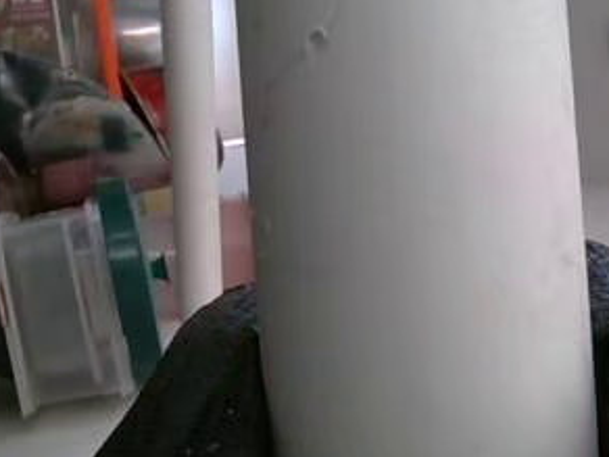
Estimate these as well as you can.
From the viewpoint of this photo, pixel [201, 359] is 0.072 m away.
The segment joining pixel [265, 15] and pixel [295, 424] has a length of 0.033 m.
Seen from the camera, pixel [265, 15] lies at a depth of 0.067 m.
